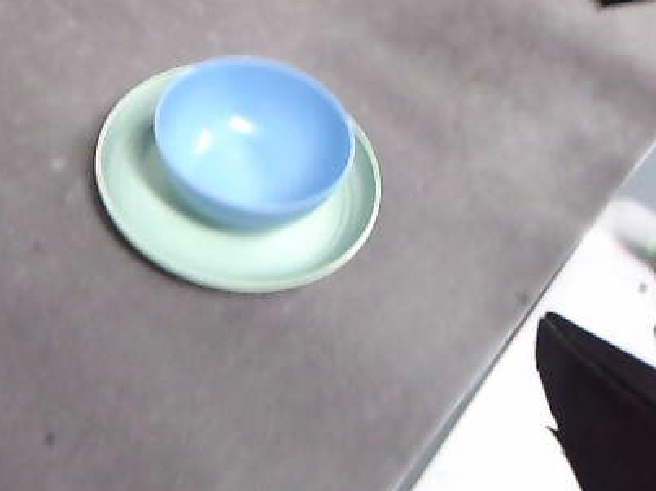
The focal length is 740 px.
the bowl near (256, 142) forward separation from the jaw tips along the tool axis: 41 cm
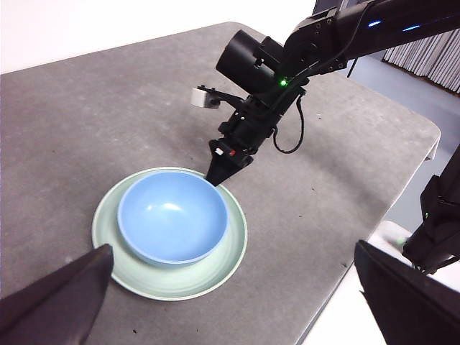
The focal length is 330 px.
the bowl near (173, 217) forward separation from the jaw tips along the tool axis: 33 cm
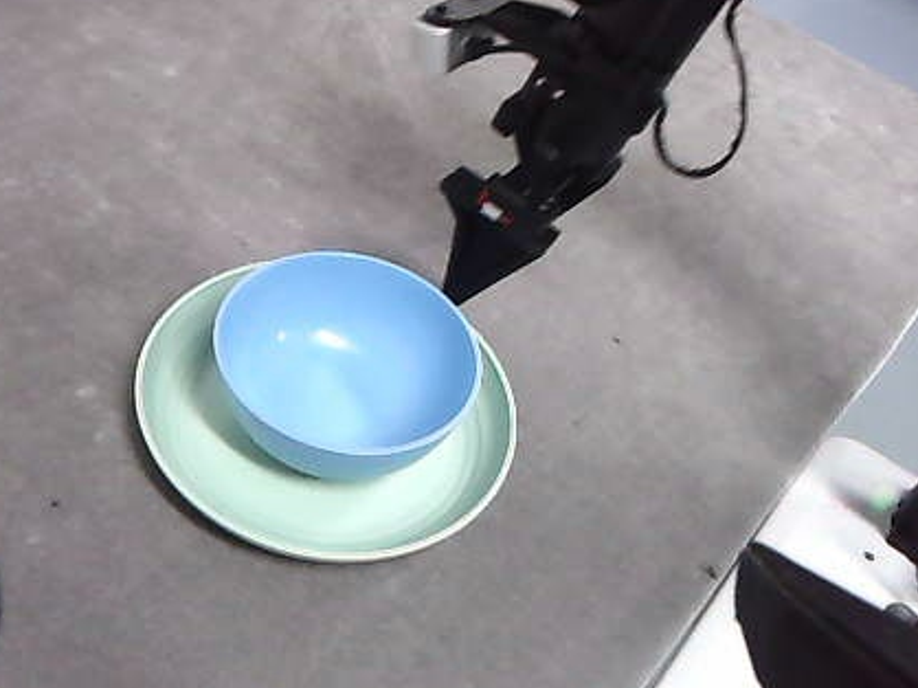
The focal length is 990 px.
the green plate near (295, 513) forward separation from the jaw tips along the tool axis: 32 cm
